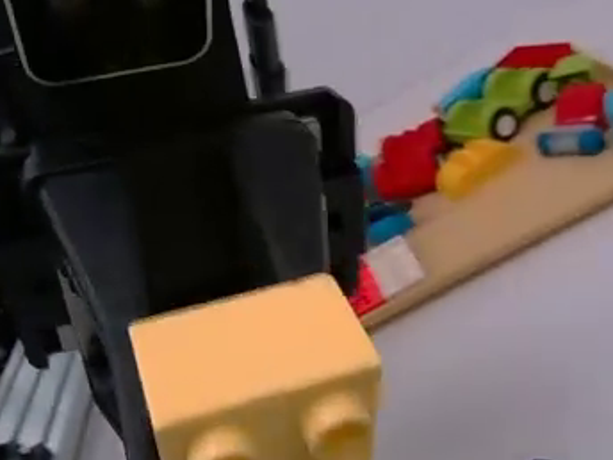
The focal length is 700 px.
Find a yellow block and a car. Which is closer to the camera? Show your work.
Yellow block: pixel (257, 380), depth ≈ 9.3 cm
Car: pixel (490, 100), depth ≈ 59.4 cm
Depths: 9.3 < 59.4
Closer: yellow block
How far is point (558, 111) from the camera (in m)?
0.528
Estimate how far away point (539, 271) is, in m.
0.442
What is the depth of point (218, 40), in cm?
18.1
